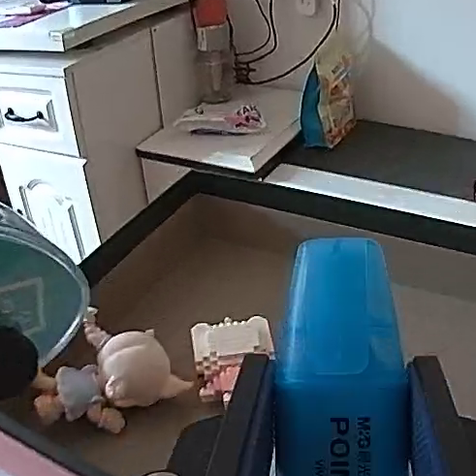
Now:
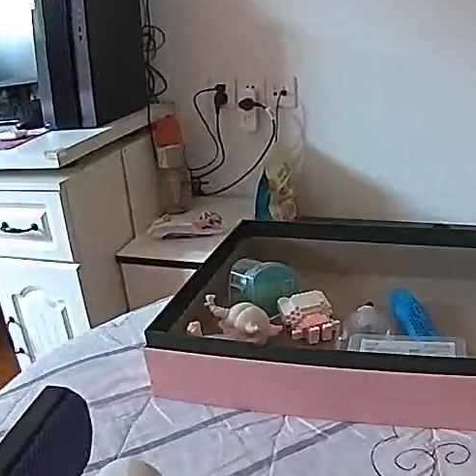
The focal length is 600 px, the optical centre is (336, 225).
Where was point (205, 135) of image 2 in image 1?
[256, 15]
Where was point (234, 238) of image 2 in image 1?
[169, 198]
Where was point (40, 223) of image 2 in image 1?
[45, 111]
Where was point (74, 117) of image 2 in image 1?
out of view
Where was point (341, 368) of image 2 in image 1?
out of view
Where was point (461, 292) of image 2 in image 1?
out of view
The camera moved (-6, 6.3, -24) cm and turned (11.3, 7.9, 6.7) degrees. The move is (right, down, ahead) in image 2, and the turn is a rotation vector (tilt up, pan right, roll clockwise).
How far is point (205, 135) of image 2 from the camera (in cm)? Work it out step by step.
Same point in image 1: (256, 15)
Lens distortion: too large to triangulate
Estimated depth: about 165.5 cm
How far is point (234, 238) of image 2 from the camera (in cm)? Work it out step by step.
Same point in image 1: (169, 198)
Lens distortion: too large to triangulate
Estimated depth: about 61.6 cm
